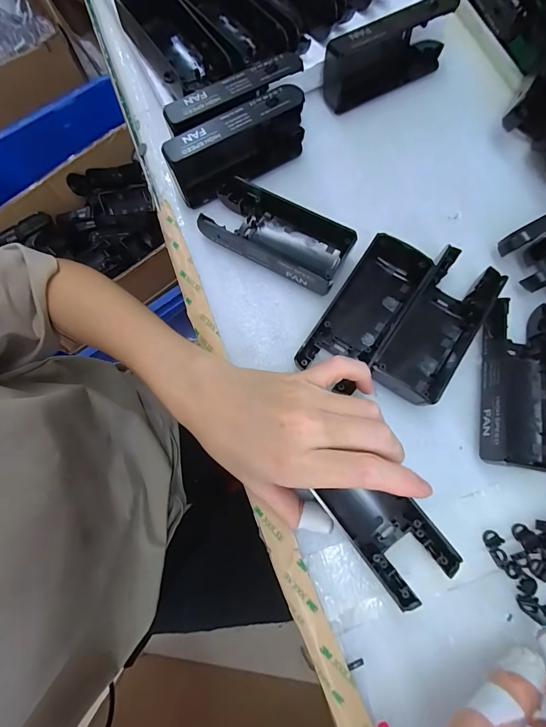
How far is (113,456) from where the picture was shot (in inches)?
13.63

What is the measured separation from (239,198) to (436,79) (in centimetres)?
20.5

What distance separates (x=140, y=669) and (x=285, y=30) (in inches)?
43.86

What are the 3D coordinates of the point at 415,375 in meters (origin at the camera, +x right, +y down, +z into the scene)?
(0.097, 0.008, 0.236)

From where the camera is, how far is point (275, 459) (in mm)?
176

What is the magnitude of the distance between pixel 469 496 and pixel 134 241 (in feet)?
1.920

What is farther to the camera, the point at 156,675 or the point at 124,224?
the point at 156,675

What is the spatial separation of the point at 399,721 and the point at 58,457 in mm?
265

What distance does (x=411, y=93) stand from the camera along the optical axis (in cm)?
28.5

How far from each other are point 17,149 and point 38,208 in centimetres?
40.7

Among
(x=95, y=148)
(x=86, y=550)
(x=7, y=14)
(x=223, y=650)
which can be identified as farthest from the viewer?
(x=7, y=14)

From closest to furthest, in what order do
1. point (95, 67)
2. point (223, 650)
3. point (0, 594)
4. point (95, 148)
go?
point (0, 594) → point (95, 148) → point (223, 650) → point (95, 67)

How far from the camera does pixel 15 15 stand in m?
1.013

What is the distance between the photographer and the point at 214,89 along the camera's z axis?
0.774 feet

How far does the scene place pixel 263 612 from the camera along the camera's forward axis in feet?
1.332

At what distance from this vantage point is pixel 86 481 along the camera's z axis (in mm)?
283

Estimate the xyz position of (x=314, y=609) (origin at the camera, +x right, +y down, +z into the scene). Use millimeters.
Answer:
(24, 146, 208)

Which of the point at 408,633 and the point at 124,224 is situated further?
the point at 124,224

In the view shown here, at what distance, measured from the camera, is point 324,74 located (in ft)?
0.912

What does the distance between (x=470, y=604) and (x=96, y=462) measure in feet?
0.997

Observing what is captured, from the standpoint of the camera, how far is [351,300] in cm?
25.2

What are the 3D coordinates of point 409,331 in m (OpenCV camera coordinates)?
(0.095, -0.023, 0.241)

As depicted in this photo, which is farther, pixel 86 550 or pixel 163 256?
pixel 163 256
